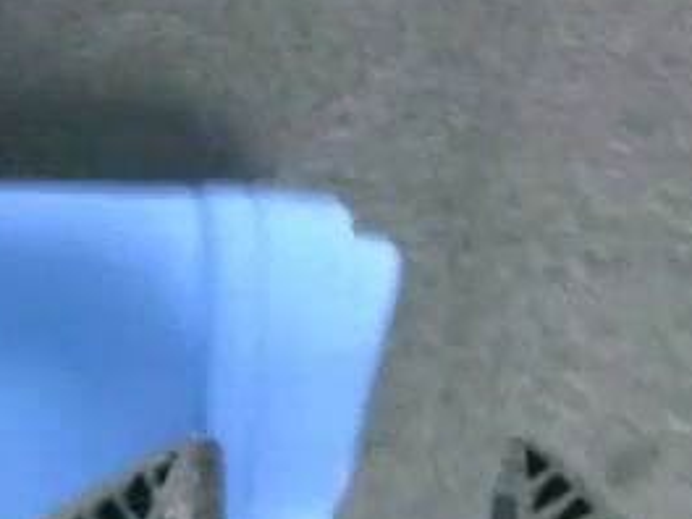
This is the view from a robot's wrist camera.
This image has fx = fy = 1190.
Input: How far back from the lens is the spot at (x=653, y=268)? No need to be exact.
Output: 18 centimeters.
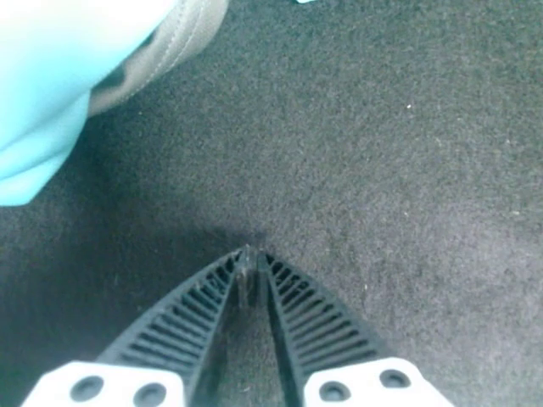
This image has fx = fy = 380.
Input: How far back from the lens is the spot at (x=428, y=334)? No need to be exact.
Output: 14 centimeters.
